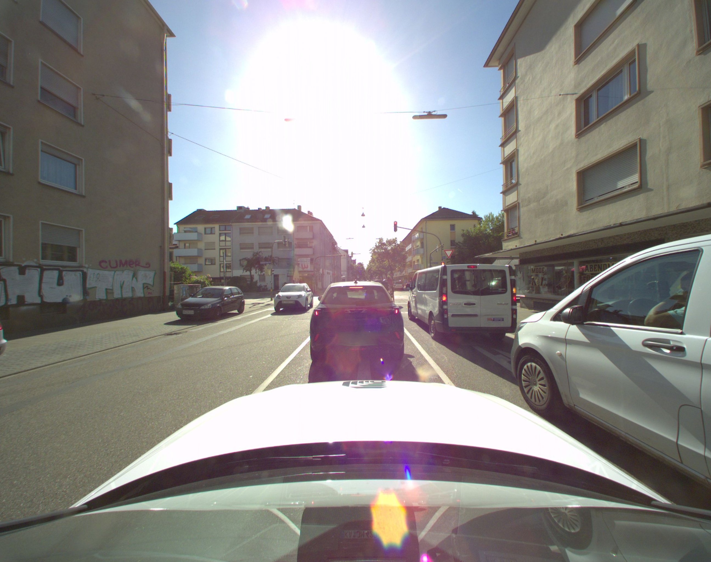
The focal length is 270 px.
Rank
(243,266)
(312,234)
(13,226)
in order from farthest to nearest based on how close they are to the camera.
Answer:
(312,234) > (243,266) > (13,226)

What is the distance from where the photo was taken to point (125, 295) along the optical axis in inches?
479

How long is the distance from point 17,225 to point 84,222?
210cm

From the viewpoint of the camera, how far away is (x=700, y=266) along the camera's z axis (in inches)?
67.6

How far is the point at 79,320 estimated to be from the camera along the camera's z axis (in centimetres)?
1026

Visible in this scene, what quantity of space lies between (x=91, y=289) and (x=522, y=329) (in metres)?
14.8

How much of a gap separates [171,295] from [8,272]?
947 centimetres

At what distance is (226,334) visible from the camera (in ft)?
26.9

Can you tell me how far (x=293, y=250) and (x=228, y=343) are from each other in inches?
1655

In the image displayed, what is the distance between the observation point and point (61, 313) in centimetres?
972

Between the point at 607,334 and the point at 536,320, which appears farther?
the point at 536,320

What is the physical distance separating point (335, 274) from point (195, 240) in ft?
93.7

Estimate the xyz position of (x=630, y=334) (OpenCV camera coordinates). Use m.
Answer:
(2.07, 0.42, 2.04)

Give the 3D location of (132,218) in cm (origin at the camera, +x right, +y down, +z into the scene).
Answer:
(-1082, -287, 1261)

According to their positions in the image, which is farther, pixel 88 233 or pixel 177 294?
pixel 177 294

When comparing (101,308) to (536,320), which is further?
(101,308)

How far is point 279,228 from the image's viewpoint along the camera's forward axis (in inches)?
1878

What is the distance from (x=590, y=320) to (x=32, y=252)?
1451 cm

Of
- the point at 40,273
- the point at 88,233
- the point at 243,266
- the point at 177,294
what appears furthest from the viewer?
the point at 243,266

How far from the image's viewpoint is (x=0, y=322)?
4850 mm

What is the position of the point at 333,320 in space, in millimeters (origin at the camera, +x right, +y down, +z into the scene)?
(-476, 727, 4724)

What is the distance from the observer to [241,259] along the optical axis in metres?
39.5

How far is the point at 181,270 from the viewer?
17.7 metres
